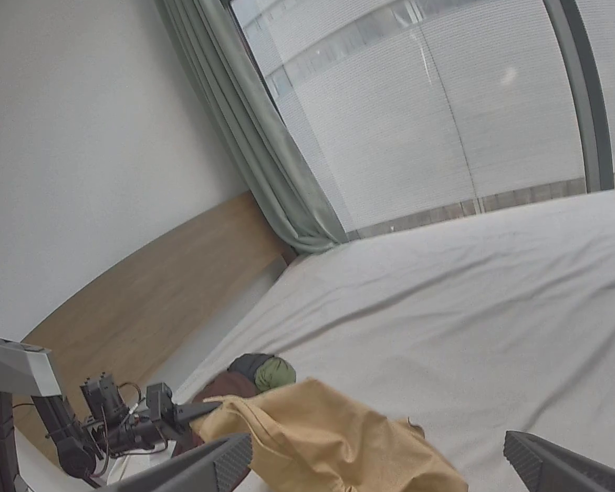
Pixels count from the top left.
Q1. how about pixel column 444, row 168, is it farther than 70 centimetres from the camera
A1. Yes

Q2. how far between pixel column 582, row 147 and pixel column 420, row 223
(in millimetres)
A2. Close to 866 millimetres.

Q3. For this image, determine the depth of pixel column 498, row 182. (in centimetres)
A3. I'd estimate 106.1 centimetres.

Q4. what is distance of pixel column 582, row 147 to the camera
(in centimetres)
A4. Somewhere near 78.2 centimetres.

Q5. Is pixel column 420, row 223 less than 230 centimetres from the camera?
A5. Yes

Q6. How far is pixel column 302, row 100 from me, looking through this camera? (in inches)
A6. Looks like 55.2 inches.

